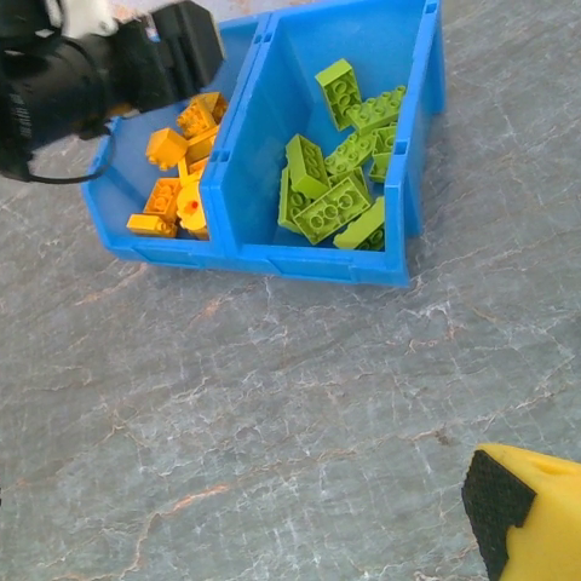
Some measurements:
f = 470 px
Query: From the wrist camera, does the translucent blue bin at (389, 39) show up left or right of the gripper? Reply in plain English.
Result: Confirmed: right.
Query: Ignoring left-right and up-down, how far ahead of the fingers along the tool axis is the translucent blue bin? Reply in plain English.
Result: The translucent blue bin: 412 mm.
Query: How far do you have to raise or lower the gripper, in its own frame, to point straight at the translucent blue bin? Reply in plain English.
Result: 88 mm up relative to the gripper axis.
